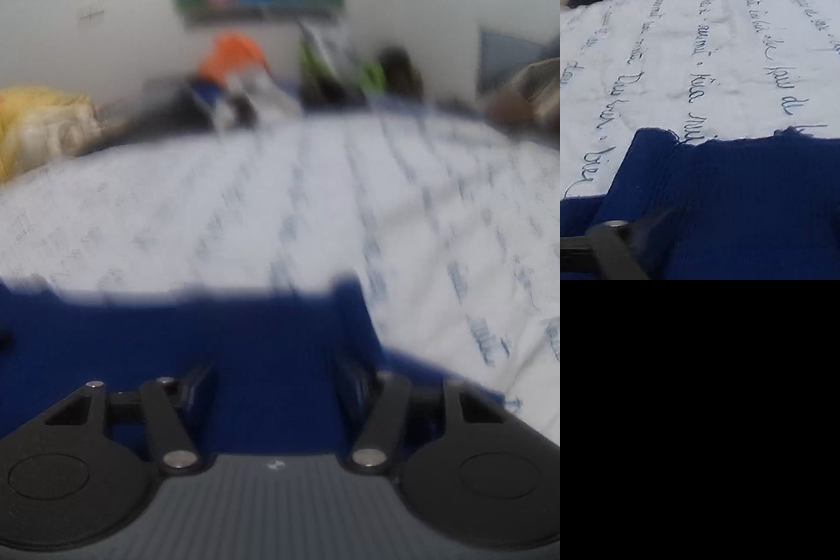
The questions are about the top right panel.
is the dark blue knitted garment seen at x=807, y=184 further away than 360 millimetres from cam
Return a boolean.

False

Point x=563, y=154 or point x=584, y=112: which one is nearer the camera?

Pretty sure it's point x=563, y=154.

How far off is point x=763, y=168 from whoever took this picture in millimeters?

Maybe 172 millimetres.

